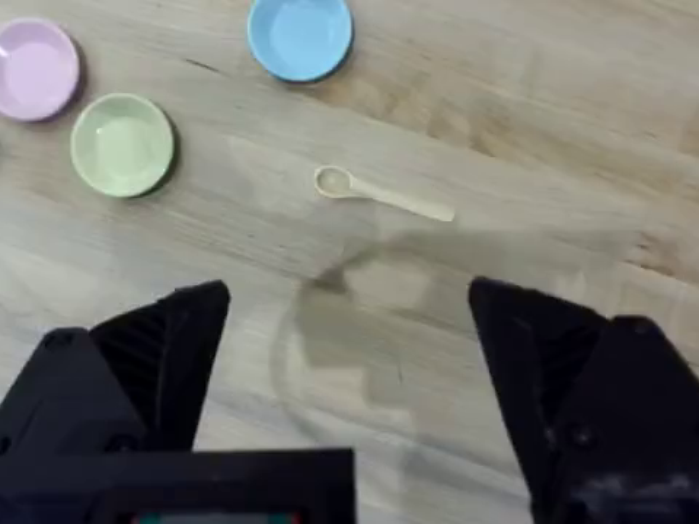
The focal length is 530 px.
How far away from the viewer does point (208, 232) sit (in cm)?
41.3

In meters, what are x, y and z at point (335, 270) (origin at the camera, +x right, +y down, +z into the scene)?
(-0.011, 0.006, 0.410)

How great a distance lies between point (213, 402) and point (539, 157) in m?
0.313

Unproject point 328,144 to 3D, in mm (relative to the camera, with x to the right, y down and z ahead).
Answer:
(-16, -91, 409)

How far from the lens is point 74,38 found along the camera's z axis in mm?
415

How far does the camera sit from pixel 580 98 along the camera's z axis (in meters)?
0.403

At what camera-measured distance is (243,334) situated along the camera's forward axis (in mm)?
412

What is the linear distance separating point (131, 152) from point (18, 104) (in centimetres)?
9.7

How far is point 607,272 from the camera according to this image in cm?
40.5

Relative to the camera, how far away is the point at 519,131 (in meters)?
0.405

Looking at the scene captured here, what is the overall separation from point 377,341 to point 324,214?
106 millimetres

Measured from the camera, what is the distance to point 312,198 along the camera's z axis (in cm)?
41.0

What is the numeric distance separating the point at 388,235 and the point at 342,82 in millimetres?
123

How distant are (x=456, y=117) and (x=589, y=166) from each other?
10.7 cm

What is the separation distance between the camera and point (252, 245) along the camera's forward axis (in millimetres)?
412

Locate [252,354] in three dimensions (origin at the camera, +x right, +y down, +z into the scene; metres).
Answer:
(-0.075, 0.072, 0.412)

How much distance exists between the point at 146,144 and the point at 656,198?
39.0 centimetres

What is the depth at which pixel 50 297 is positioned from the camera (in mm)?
417
